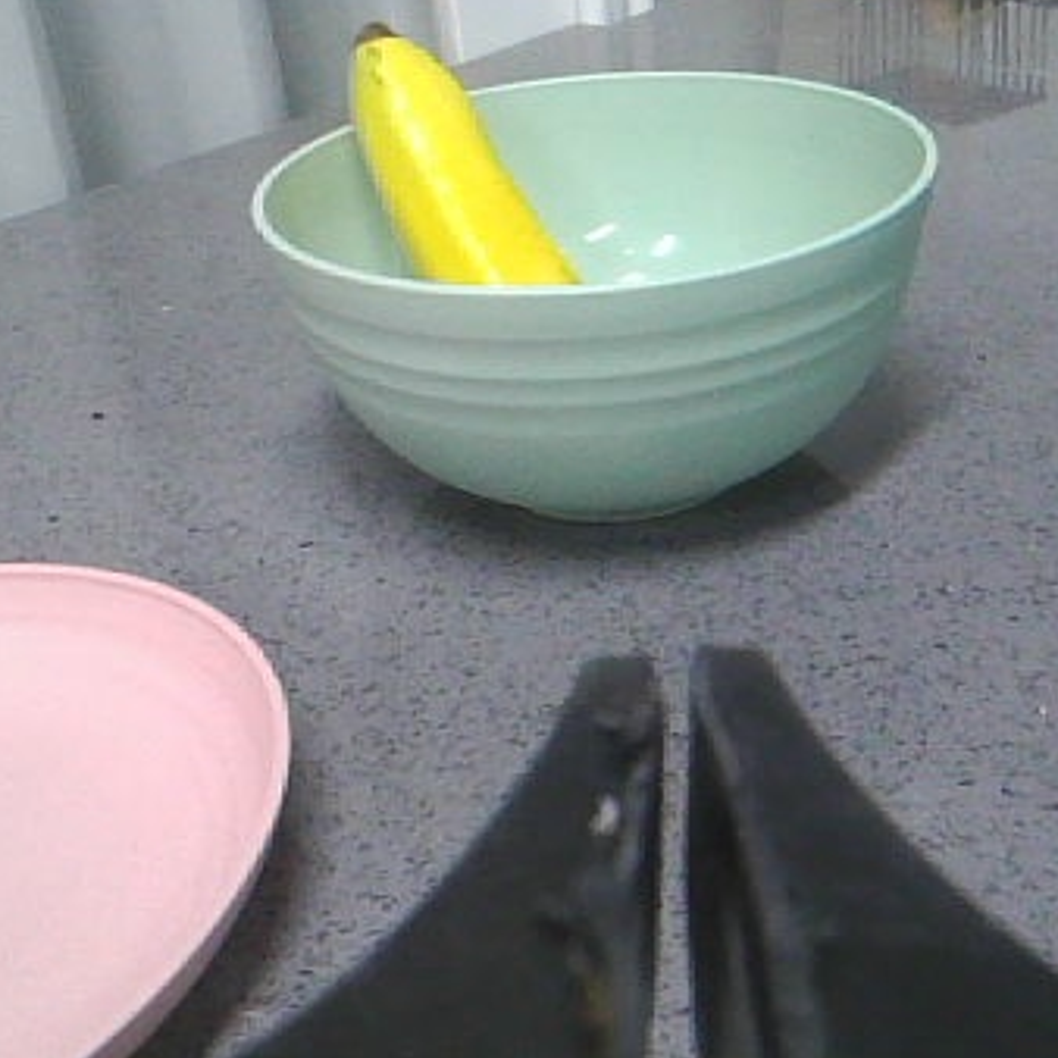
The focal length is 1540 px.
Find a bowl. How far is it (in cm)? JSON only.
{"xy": [737, 211], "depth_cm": 53.0}
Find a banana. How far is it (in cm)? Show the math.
Location: (464, 223)
Endpoints: (385, 205), (490, 142)
Span in pixels = √((490 - 385)² + (205 - 142)²) = 122 px
True span ≈ 3.8 cm
Depth = focal length × true span / span in pixels = 1540 × 3.8 / 122 = 48.0 cm
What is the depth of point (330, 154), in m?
0.480
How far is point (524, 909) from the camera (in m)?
0.076
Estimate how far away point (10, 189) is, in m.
0.756
